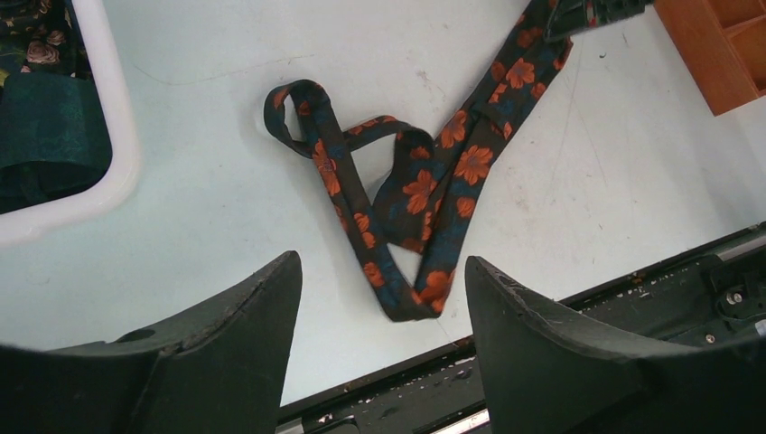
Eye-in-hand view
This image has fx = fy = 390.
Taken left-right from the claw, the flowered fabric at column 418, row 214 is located 3.3 cm to the right.
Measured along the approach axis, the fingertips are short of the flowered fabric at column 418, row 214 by 14.8 cm.
